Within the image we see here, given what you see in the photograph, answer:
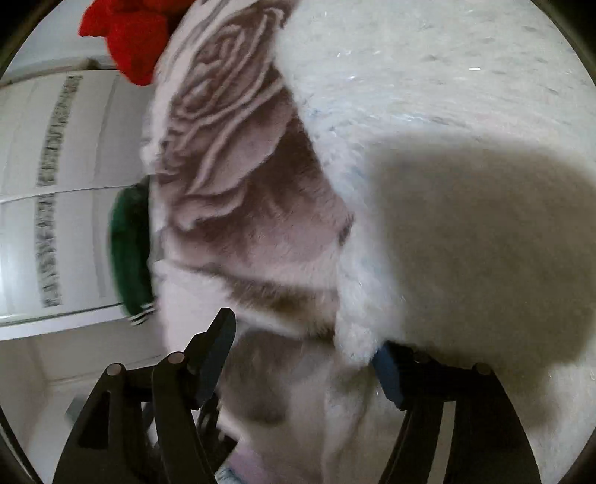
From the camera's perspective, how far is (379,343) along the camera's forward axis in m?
0.088

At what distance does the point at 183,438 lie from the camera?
3.9cm

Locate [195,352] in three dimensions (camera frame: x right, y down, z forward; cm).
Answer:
(-4.0, 3.7, 8.0)

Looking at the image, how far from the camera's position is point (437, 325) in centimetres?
7.2

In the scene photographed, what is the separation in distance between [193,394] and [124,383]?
0.027 metres

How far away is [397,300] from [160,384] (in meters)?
0.088

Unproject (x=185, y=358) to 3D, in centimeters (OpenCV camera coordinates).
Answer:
(-4.1, 3.7, 7.2)

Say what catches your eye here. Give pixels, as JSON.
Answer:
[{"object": "fluffy white garment", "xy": [447, 186]}]

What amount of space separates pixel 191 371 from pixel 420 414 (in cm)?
7.4

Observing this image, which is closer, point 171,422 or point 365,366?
point 171,422

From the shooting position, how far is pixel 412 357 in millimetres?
74

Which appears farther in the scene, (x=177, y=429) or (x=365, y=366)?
(x=365, y=366)

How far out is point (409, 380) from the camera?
0.208 ft

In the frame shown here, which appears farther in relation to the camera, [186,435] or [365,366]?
[365,366]

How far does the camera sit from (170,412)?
0.047 metres

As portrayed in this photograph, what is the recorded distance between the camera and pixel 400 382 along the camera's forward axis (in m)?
0.063

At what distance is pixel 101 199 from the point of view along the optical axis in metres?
0.875
